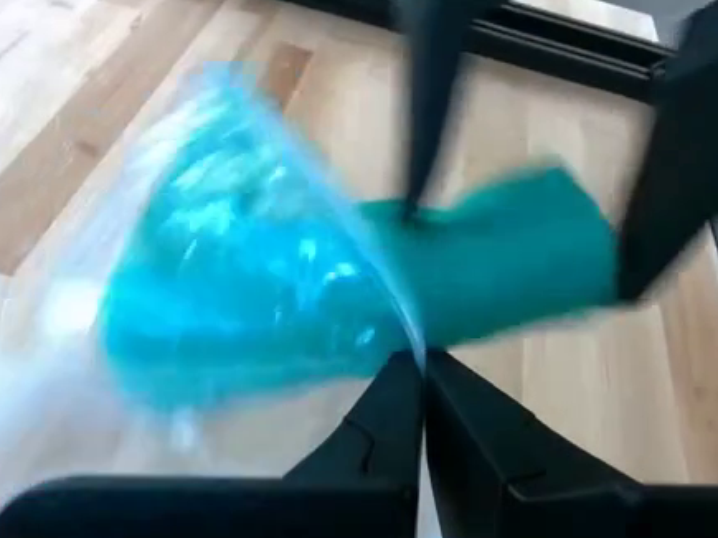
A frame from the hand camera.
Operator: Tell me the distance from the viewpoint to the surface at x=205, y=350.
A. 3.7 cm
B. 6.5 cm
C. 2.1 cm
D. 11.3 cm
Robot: D
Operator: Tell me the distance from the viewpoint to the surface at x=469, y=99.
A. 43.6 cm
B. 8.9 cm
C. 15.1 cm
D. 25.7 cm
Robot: A
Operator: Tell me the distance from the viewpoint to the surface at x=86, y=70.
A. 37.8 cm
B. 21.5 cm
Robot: A
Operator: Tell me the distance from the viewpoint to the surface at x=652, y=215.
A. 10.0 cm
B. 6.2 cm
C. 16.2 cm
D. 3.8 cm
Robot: A
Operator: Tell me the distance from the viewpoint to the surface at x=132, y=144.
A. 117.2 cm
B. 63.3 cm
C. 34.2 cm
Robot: C
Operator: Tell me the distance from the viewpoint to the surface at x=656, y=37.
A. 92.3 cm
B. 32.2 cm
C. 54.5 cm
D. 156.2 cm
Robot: C
